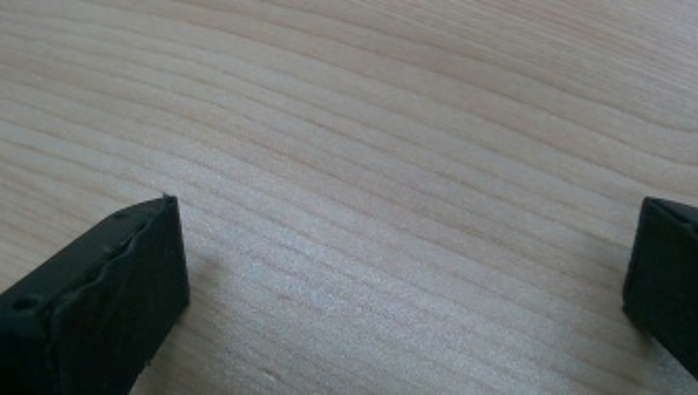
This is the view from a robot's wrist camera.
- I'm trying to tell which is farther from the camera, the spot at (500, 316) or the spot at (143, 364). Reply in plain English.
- Of the spot at (500, 316) and the spot at (143, 364), the camera is farther from the spot at (500, 316).
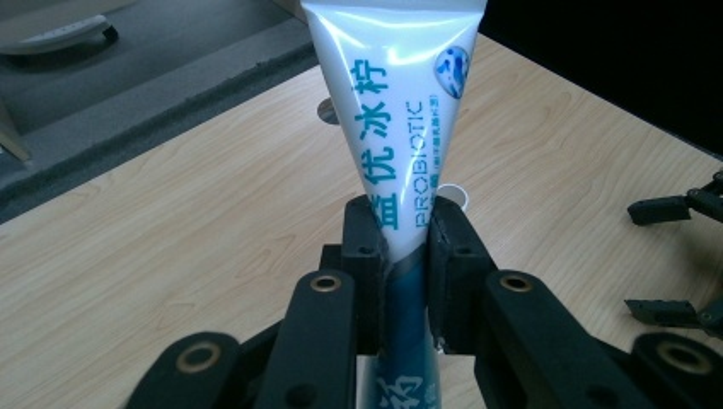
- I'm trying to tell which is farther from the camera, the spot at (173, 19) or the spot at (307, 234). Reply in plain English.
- Of the spot at (173, 19) and the spot at (307, 234), the camera is farther from the spot at (173, 19).
